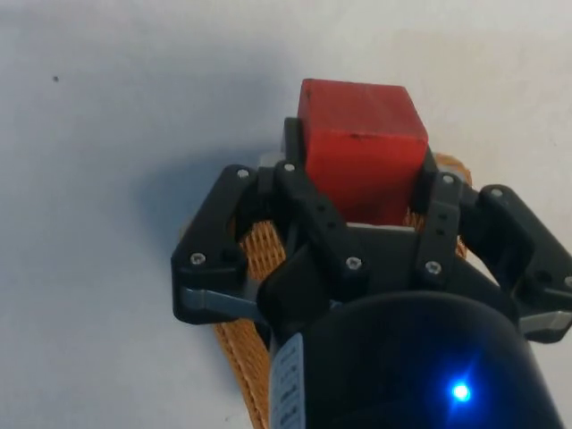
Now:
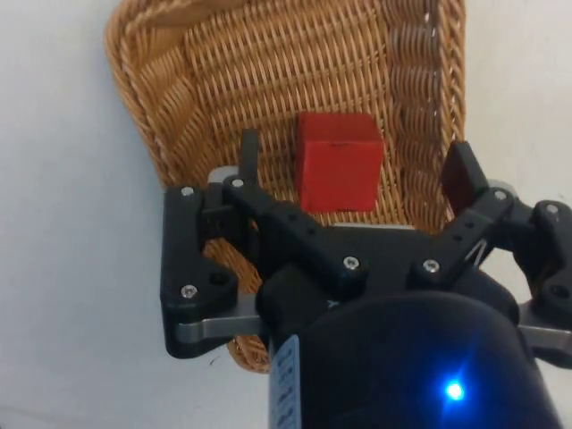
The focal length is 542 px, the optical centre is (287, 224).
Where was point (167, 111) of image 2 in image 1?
hidden
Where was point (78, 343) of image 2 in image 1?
[111, 413]
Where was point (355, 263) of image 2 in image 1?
moved
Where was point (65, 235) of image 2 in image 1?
[107, 339]
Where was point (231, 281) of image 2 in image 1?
on the gripper
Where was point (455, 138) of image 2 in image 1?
hidden
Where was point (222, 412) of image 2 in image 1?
out of view
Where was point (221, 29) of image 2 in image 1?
hidden
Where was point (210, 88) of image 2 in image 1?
[250, 239]
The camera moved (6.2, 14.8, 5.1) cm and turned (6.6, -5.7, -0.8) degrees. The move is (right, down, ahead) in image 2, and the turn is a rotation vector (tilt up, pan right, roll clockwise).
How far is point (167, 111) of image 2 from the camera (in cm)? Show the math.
Match in image 1: hidden, so can't triangulate
Depth by eye ≈ 33.1 cm
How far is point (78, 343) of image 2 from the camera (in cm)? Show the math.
Match in image 1: (111, 413)
Lens distortion: small
Without the rotation = (111, 413) rotated by (-6.6, 5.7, 0.8) degrees = (159, 478)
Shift in y = 478 - 343 = 135 px
Pixels from centre = 478 - 224 = 254 px
Depth = (focal length * move down - pixels from centre * move ahead) / shift = (542 * 14.8 - 254 * 5.1) / 135 = (8021.6 - 1295.4) / 135 = 6726.2 / 135 = 49.8 cm
